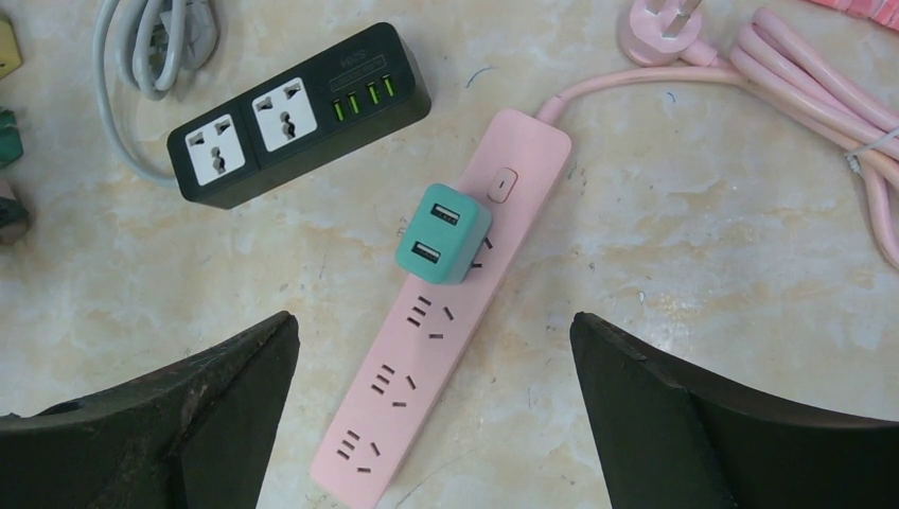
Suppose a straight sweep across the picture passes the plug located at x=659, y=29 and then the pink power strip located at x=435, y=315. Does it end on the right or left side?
Left
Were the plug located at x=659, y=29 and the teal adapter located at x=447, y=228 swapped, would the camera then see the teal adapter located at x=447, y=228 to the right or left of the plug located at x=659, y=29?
Right
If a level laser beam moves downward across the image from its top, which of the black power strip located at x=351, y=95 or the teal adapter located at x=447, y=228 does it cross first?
The black power strip
